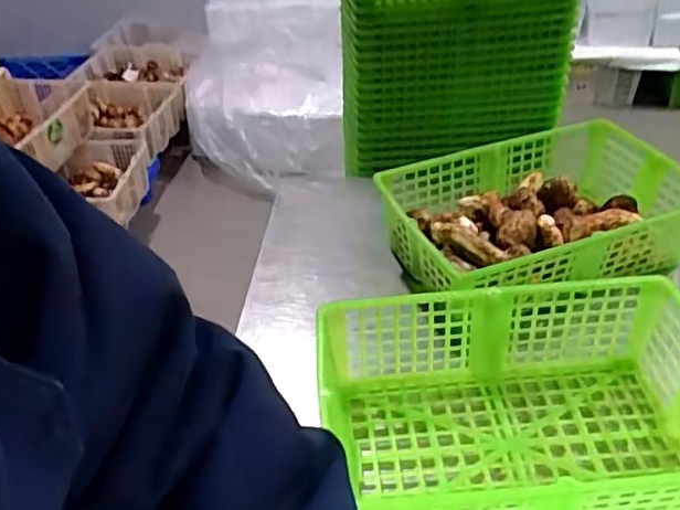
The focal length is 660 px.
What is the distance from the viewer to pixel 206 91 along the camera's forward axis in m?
2.609

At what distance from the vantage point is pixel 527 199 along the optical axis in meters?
0.811

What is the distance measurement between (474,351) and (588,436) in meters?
0.134

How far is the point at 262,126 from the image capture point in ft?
8.843

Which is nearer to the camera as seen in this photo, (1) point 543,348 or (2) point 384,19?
(1) point 543,348

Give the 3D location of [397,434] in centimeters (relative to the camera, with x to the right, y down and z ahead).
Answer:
(5.6, 17.3, 64.0)

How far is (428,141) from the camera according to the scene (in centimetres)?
115.7

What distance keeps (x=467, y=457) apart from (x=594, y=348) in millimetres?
185

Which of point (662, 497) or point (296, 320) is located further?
point (296, 320)

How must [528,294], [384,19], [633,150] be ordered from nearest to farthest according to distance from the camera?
[528,294], [633,150], [384,19]

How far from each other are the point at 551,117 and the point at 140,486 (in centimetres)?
102.3

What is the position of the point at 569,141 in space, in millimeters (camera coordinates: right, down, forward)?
(325, -161, 942)

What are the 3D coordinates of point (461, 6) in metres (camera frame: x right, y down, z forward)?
(0.186, -0.379, 1.008)

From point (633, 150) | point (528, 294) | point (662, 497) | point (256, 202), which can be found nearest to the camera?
point (662, 497)

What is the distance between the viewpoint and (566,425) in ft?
2.086

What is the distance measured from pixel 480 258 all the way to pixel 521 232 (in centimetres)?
7.1

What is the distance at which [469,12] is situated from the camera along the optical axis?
1.014 meters

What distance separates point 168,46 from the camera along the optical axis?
2621 mm

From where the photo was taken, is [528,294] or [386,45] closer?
[528,294]

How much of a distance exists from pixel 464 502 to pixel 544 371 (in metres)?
0.254

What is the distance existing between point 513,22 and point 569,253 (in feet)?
1.608

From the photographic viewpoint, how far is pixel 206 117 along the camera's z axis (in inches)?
103.16

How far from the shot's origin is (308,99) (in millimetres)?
2783
